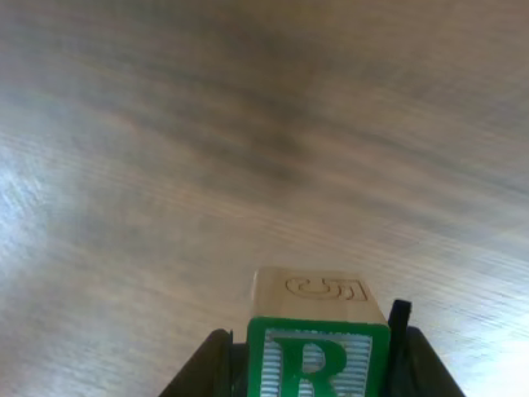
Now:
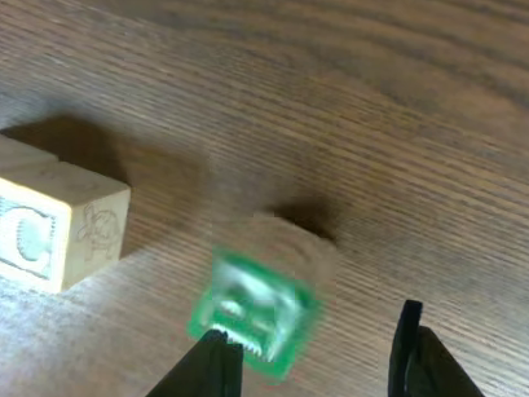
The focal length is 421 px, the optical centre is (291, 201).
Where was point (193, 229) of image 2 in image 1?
out of view
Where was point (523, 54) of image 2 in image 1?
[130, 83]
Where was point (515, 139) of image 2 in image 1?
[143, 143]
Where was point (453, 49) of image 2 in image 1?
[87, 82]
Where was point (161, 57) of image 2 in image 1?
out of view
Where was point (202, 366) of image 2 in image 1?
on the gripper
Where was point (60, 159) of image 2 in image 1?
out of view
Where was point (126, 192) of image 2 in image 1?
out of view
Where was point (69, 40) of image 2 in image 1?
out of view
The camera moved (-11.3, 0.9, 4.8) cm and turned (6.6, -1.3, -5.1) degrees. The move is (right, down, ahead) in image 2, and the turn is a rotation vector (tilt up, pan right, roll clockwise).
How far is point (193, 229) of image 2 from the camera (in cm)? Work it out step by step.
Match in image 1: out of view, so can't triangulate
Depth ≈ 14.3 cm
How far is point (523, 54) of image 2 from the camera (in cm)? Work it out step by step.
Match in image 1: (130, 83)
Lens distortion: small
Without the rotation = (130, 83) rotated by (-6.6, 1.3, 5.1) degrees = (154, 122)
Shift in x = 154 − 523 = -369 px
Pixels from centre = 154 − 291 = -137 px
Depth = (focal length × move right − pixels from centre × move ahead) / shift = (421 × (-11.3) − (-137) × 4.8) / (-369) = (-4757.3 − (-657.6)) / (-369) = -4099.7 / (-369) = 11.1 cm
